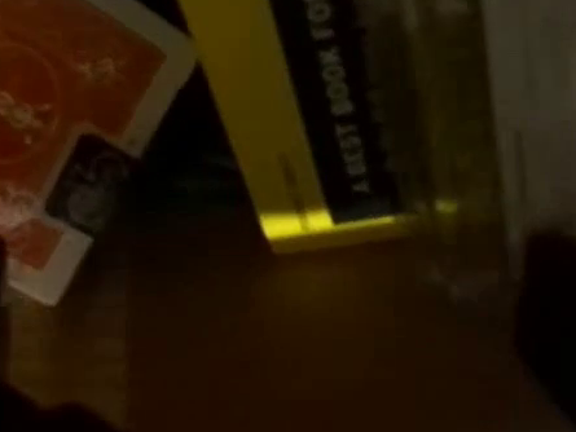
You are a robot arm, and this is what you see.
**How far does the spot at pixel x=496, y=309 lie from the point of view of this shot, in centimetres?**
Looks like 18.8 centimetres.

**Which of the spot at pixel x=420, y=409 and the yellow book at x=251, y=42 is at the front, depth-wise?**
The yellow book at x=251, y=42, it seems.

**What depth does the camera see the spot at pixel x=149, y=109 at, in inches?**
That's 7.7 inches.

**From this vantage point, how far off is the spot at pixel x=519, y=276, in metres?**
Depth: 0.175 metres.

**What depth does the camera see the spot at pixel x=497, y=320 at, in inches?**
Its depth is about 7.5 inches.

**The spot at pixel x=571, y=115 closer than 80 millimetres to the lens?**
no

